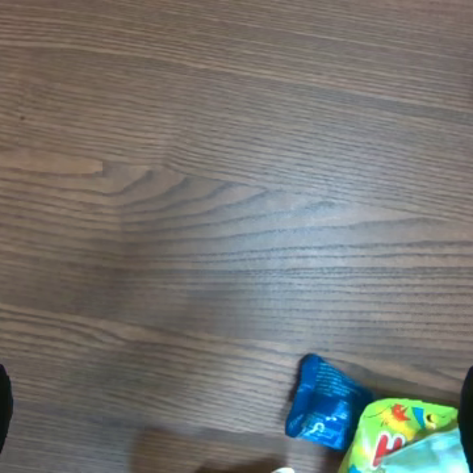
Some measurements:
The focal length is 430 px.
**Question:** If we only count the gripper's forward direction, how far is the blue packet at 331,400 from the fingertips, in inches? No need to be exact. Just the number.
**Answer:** 6

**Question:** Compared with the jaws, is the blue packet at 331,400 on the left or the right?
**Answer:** right

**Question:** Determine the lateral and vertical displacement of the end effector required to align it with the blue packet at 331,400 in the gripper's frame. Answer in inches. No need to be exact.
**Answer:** 3 to the right and 7 down

